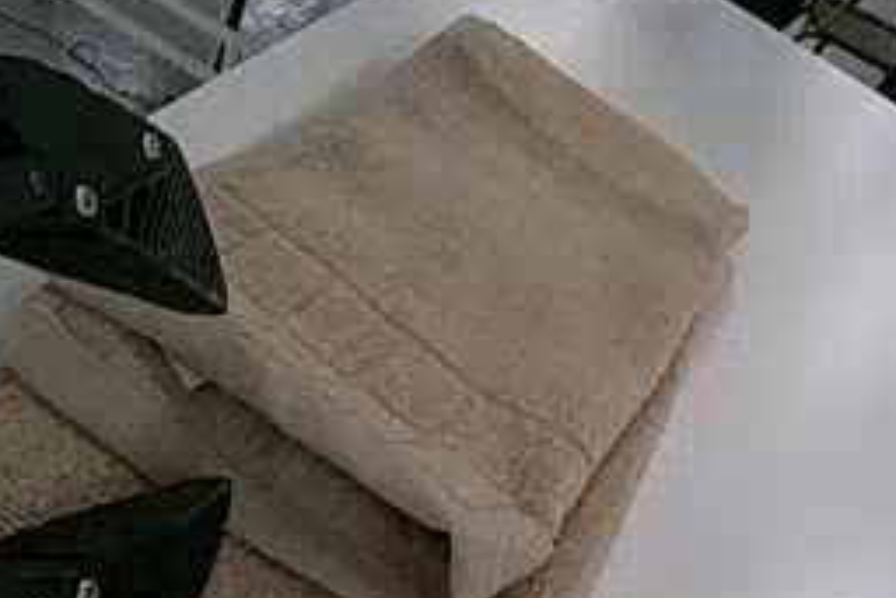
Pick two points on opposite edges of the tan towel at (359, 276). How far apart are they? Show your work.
Actual span ≈ 17.5 cm
Edges: (203, 167), (608, 449)
Span in the image = √((608 − 203)² + (449 − 167)²) = 494 px
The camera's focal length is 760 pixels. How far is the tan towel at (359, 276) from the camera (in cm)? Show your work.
Depth = focal length × actual span / span in the image = 760 × 17.5 / 494 = 26.9 cm
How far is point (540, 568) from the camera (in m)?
0.224
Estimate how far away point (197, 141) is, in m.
0.289
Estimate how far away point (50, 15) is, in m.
1.562
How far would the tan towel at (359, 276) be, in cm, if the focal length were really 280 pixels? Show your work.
Depth = focal length × actual span / span in the image = 280 × 17.5 / 494 = 9.9 cm
